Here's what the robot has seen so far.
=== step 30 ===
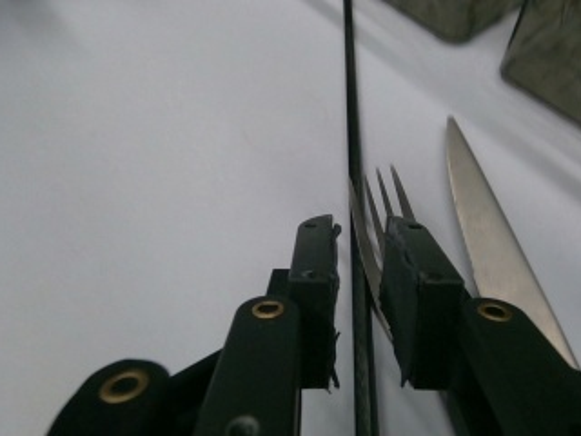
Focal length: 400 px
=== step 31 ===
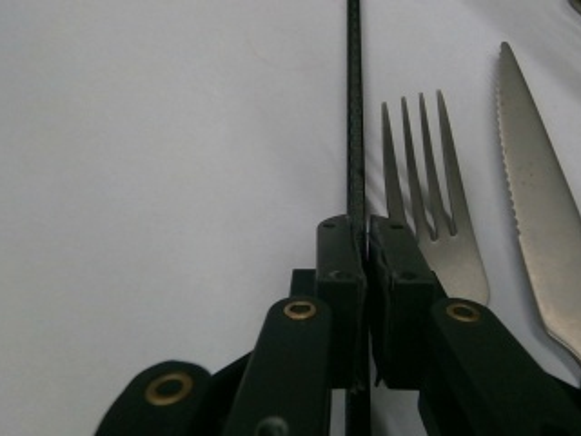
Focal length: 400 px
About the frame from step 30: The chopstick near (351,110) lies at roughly 0.177 m from the camera.
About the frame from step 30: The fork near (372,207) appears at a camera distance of 0.149 m.
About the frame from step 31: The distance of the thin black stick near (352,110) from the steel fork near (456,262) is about 0.057 m.
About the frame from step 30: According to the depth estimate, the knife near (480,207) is 0.142 m from the camera.
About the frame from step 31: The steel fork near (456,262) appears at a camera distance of 0.106 m.
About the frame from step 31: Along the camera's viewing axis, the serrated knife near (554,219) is 0.107 m out.
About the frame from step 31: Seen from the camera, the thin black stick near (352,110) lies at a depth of 0.126 m.
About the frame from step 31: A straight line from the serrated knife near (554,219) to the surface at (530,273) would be 0.019 m long.
